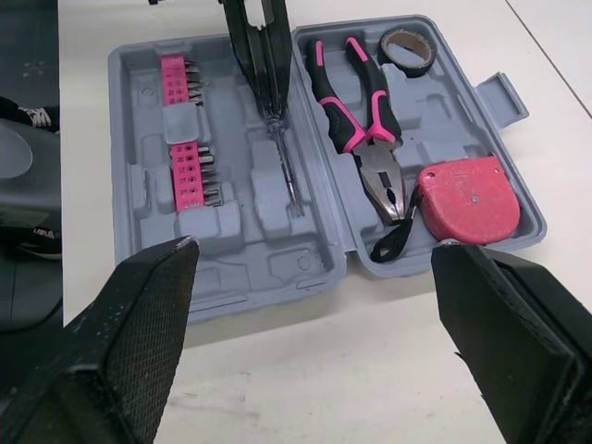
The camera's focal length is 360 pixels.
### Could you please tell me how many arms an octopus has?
An octopus has eight arms.

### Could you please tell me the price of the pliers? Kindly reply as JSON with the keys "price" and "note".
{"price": null, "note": "The price of the pliers can't be determined from the photo."}

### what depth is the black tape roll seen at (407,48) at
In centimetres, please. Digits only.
27.4

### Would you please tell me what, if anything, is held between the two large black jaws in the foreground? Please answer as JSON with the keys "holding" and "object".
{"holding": false, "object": null}

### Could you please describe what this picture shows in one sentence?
An open grey tool case with pliers, a tape measure, a roll of tape and rows of bits lies on a pale surface, with black gripper parts in view.

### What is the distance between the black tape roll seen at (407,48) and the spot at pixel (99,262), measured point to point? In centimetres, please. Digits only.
26.2

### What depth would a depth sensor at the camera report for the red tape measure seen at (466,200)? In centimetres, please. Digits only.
21.3

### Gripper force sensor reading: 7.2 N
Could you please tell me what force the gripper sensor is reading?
The gripper force sensor reads 7.2 N.

